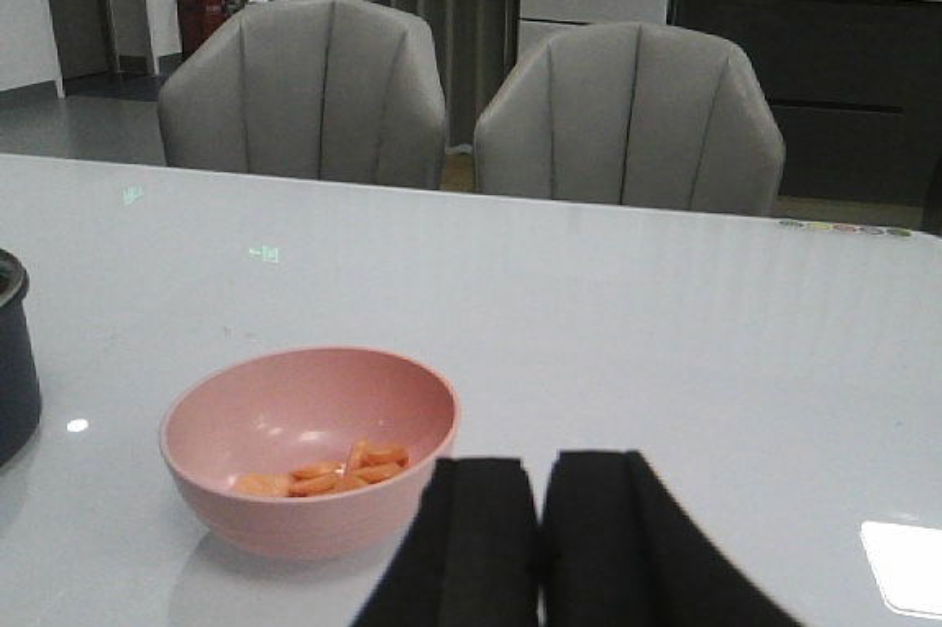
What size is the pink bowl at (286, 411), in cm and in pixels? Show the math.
Real size ≈ 12.3 cm
Edge pixels: (167, 461), (452, 446)
Size in pixels = √((452 - 167)² + (461 - 446)²) = 285 px
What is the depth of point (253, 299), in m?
0.64
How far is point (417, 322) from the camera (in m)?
0.61
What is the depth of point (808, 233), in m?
0.86
